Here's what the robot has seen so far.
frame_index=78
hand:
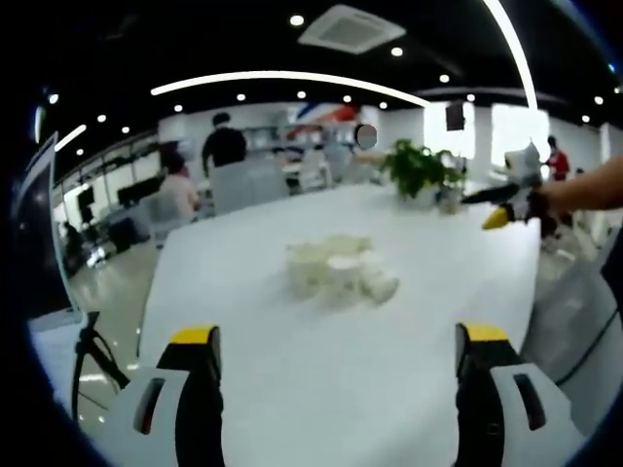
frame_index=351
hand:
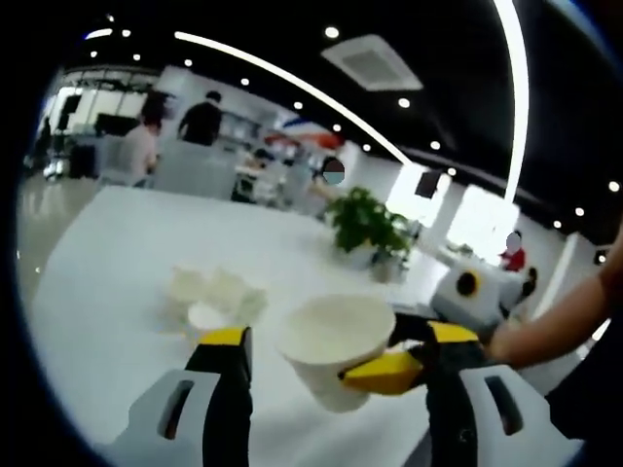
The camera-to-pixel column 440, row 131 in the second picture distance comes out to 3.32m.
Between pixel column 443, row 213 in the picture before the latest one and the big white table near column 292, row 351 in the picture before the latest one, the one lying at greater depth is pixel column 443, row 213 in the picture before the latest one.
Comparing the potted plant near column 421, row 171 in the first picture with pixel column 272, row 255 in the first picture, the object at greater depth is the potted plant near column 421, row 171 in the first picture.
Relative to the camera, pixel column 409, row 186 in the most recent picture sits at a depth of 5.97m.
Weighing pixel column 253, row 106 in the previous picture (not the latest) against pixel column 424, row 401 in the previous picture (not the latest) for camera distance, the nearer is pixel column 424, row 401 in the previous picture (not the latest).
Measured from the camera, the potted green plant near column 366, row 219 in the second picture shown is 0.73m away.
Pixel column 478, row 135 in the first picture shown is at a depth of 3.99m.
